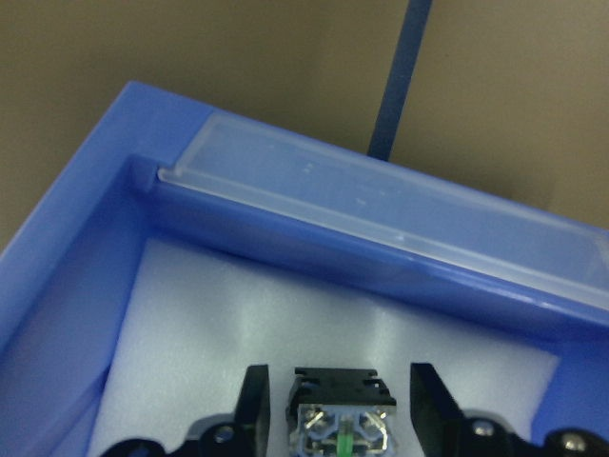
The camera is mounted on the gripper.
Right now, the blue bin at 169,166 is 9.7 cm from the gripper tips.
